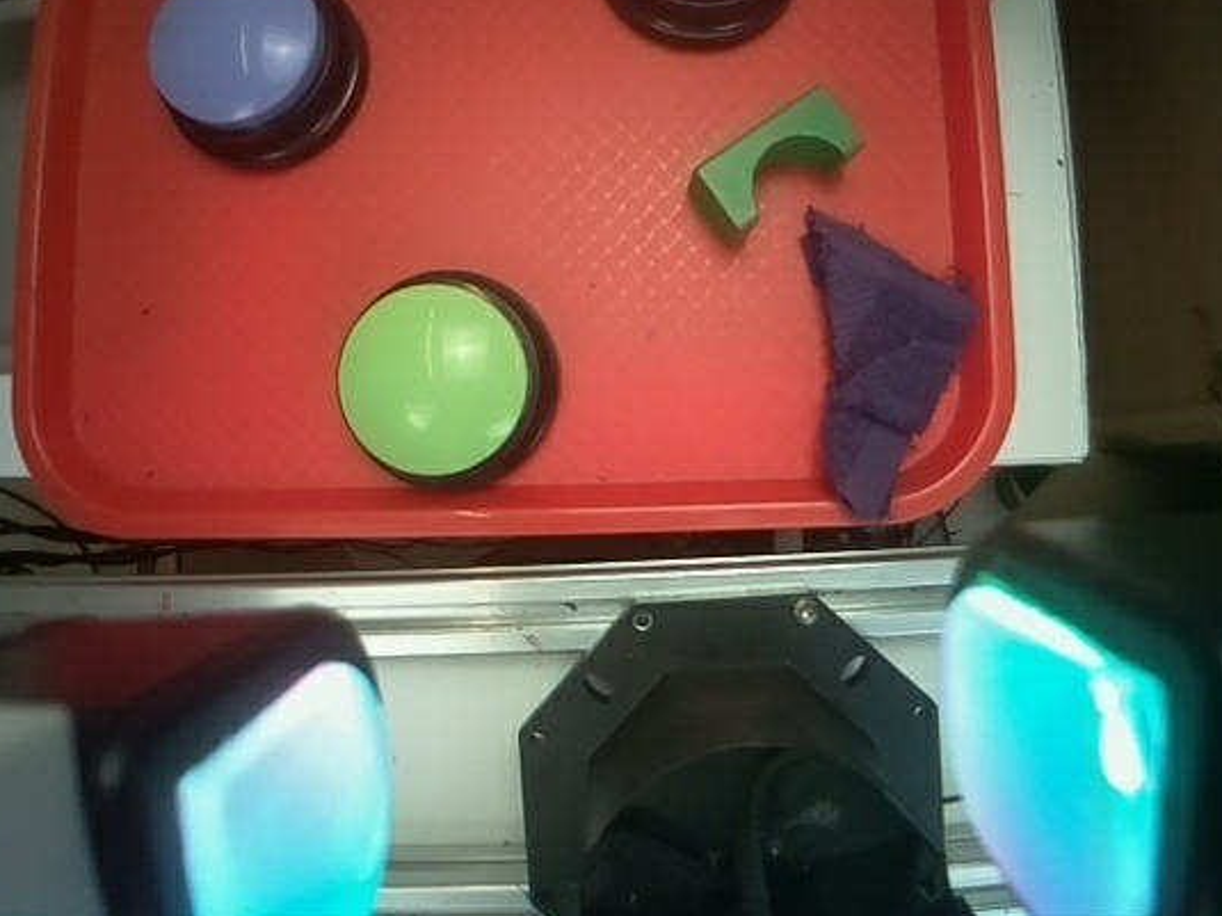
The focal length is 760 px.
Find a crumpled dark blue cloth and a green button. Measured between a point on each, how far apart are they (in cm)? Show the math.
Crumpled dark blue cloth: pixel (887, 362), depth ≈ 28.8 cm
Green button: pixel (439, 378), depth ≈ 27.1 cm
Difference in the image plane ≈ 16.6 cm
Depth difference = 28.8 − 27.1 = 1.7 cm
Straight-line distance = √(difference in the image plane² + depth difference²) = √(16.6² + 1.7²) = 16.7 cm
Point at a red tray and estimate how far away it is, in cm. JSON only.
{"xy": [69, 236], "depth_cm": 30.1}
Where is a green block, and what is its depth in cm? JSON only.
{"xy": [759, 149], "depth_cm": 28.2}
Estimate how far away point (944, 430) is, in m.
0.30
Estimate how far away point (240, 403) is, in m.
0.30
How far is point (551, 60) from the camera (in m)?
0.31
